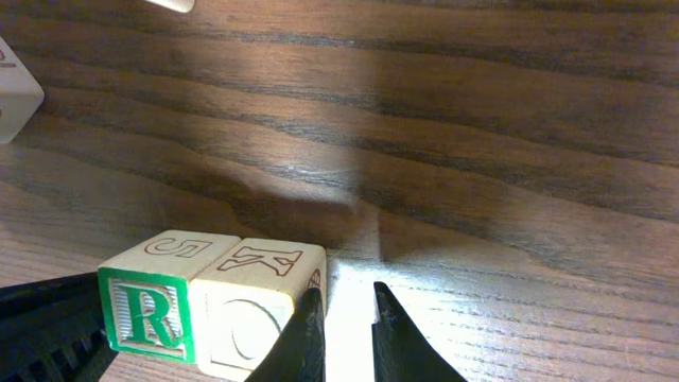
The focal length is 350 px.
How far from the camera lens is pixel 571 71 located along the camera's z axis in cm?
8.5

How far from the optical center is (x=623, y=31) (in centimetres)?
8.1

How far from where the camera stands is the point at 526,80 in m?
0.088

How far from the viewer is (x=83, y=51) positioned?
0.116 metres

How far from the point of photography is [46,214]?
0.137 metres

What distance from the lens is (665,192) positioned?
8.6 cm

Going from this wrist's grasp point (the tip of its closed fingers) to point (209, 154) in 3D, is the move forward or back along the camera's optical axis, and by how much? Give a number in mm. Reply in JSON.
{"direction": "forward", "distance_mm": 19}

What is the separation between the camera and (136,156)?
0.121 metres

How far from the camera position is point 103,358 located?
0.107 m

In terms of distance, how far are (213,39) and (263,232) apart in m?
0.063

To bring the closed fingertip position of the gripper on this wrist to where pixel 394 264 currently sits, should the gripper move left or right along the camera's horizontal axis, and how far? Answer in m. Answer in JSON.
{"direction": "right", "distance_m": 0.018}

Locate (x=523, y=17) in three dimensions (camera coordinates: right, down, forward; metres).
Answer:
(0.047, -0.043, 0.085)

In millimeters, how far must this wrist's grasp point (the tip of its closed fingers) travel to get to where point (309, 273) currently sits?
14

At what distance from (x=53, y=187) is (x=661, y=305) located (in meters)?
0.204

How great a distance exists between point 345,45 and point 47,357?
0.122 meters

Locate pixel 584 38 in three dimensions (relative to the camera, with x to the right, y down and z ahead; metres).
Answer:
(0.061, -0.037, 0.083)

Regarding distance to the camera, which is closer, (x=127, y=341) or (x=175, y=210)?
(x=127, y=341)

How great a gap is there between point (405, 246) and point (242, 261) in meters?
0.049

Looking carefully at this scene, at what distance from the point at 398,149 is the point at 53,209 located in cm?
13.6

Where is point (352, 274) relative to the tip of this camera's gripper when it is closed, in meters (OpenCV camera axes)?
(0.006, -0.007, 0.016)

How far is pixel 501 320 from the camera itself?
0.103 meters

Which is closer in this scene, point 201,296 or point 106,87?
point 201,296

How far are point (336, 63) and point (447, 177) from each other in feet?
0.148

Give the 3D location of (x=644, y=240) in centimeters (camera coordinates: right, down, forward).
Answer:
(8.1, 1.3, 9.0)
